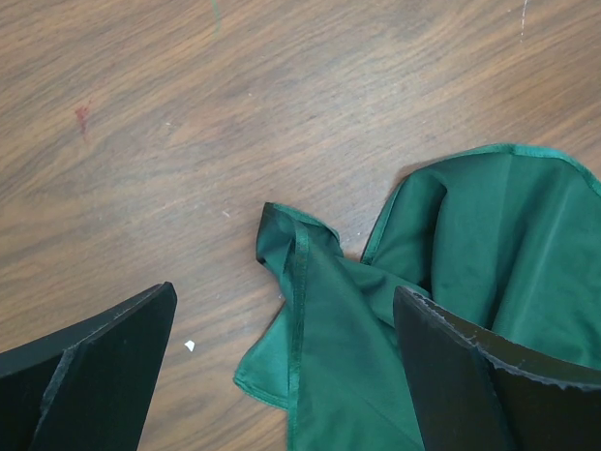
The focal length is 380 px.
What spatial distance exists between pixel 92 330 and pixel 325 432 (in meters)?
0.27

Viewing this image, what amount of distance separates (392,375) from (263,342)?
10.1 centimetres

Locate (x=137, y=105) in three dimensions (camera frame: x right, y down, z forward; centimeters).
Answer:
(-12.0, -8.8, 27.9)

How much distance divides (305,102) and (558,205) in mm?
214

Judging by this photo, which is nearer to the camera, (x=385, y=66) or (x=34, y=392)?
(x=34, y=392)

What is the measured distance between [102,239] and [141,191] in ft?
0.16

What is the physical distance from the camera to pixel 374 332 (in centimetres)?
26.6

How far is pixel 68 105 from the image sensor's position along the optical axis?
276 millimetres

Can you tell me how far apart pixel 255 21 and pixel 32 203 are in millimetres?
214

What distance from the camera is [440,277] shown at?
279 millimetres

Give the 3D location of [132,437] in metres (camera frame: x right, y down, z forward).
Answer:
(-0.050, 0.063, 0.111)

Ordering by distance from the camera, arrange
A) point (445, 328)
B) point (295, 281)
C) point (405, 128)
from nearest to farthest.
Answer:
point (445, 328), point (295, 281), point (405, 128)

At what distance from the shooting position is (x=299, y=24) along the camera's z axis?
0.28 meters

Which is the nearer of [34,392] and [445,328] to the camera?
[34,392]

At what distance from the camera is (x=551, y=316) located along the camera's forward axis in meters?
0.32

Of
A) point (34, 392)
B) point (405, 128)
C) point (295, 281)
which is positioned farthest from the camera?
point (405, 128)

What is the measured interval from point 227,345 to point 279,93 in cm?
20.1

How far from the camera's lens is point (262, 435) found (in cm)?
31.1

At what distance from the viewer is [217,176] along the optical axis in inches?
11.34

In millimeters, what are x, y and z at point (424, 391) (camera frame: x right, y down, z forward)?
(37, 49, 110)

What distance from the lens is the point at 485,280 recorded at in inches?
11.44

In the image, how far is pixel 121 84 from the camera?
0.28m

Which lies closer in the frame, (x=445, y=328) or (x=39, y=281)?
(x=445, y=328)
